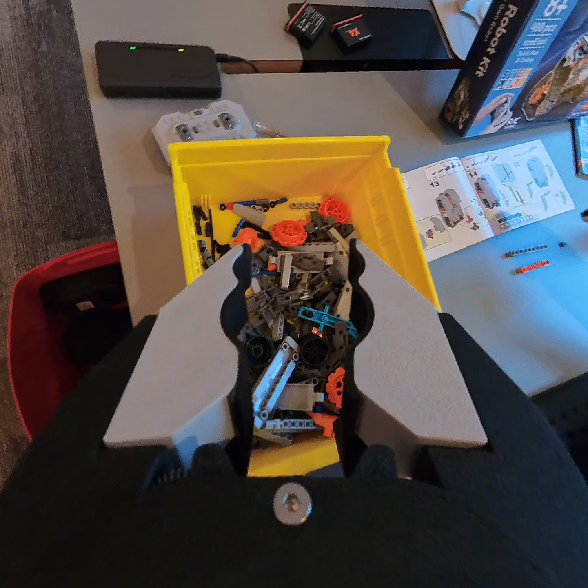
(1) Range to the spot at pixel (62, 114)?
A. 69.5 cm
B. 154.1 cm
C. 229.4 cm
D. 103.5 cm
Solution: D
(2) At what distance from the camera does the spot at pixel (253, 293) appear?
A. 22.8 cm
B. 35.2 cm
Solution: B
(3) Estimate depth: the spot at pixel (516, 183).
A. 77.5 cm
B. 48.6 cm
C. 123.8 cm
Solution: B
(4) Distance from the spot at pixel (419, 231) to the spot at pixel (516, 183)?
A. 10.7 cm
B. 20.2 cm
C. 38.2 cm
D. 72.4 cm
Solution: B
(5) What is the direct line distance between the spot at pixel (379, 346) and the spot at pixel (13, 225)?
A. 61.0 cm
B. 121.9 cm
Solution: B
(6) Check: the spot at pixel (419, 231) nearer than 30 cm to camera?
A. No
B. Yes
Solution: A
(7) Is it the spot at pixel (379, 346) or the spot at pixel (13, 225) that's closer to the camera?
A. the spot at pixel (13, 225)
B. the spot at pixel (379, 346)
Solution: B
